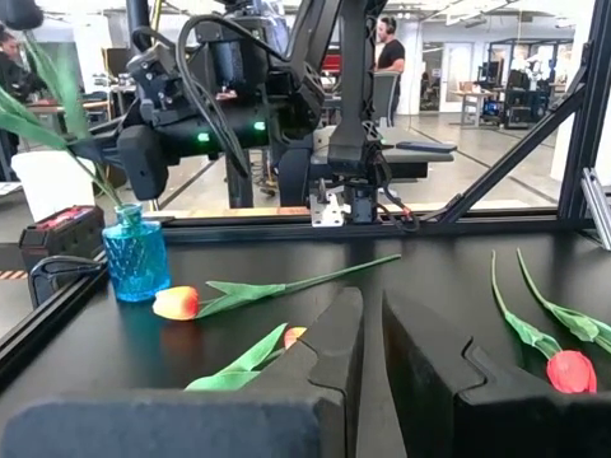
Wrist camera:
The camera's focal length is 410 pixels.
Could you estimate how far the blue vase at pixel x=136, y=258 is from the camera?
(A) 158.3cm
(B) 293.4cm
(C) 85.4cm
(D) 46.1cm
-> (D)
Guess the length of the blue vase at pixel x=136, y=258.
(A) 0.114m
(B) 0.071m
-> (A)
